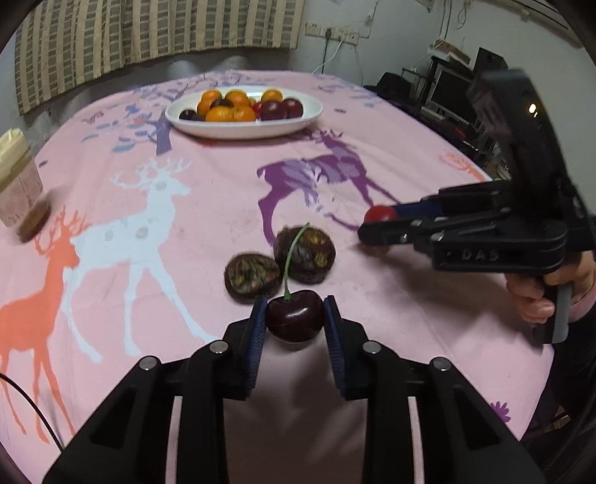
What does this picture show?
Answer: A table with a patterned pink cloth holds a white plate of fruit and some dark round items, while two black grippers, one of them hand-held, work over it.
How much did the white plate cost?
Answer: Can't tell from the photo
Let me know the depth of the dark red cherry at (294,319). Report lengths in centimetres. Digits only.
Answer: 11.5
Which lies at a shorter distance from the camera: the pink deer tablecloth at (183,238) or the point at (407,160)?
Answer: pink deer tablecloth at (183,238)
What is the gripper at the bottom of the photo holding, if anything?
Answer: A dark red cherry with a green stem
